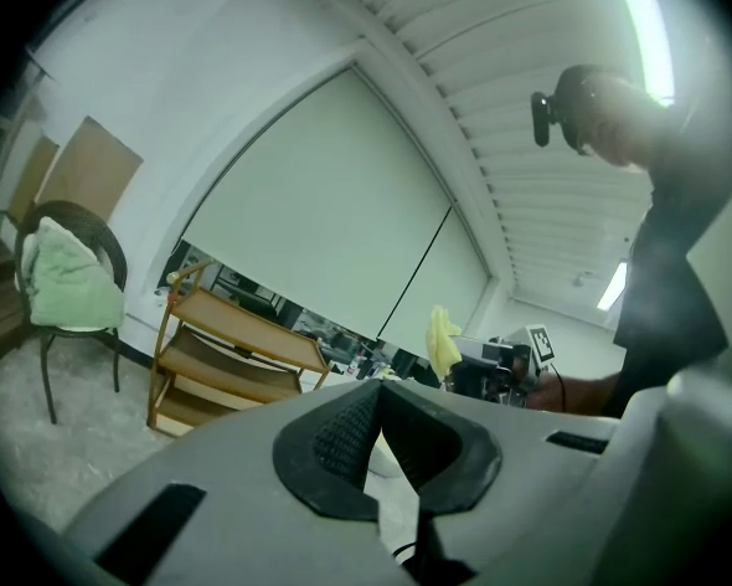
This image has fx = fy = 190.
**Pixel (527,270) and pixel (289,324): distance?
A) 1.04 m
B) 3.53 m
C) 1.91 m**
B

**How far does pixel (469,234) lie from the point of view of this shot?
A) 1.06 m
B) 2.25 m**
B

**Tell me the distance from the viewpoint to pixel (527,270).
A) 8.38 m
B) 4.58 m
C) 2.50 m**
C

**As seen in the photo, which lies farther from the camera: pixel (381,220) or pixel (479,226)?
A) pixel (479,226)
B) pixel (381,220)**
A

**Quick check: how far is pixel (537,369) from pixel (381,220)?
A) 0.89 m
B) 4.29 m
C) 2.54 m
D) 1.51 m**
D

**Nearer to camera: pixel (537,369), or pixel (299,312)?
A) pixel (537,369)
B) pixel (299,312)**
A

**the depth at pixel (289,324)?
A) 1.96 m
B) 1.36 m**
B

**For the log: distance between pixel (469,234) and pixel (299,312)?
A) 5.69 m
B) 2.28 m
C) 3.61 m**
B

